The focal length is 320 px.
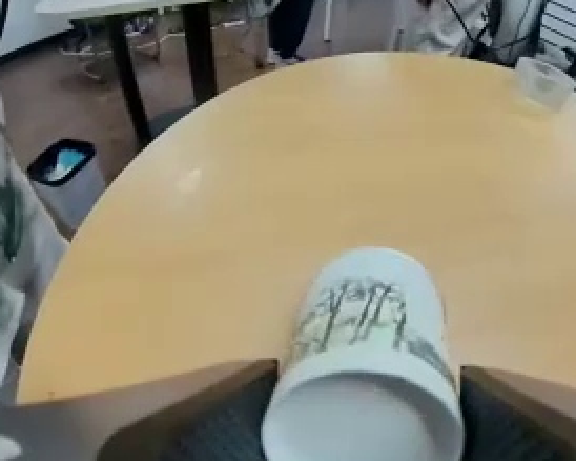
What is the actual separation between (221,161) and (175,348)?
6.52 inches

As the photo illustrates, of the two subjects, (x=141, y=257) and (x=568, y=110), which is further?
(x=568, y=110)

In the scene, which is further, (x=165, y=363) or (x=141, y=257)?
(x=141, y=257)

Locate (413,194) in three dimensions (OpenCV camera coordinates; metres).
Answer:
(0.105, -0.030, 0.252)

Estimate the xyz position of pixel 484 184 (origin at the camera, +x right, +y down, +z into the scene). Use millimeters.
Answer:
(184, -44, 259)

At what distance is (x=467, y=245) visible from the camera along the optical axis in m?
0.213

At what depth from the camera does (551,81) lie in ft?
1.155

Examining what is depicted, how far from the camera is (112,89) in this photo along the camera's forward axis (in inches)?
78.30

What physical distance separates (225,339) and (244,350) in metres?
0.013

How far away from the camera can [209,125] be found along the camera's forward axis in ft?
1.064

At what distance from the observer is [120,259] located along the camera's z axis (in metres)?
0.219

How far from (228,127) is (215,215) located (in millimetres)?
121

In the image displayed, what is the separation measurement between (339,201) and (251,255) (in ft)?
0.270

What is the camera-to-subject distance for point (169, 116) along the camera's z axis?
1.678m

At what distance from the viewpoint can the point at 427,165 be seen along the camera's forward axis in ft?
0.910

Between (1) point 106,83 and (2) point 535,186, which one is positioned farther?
(1) point 106,83

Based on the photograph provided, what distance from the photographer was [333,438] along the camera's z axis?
7.7 centimetres
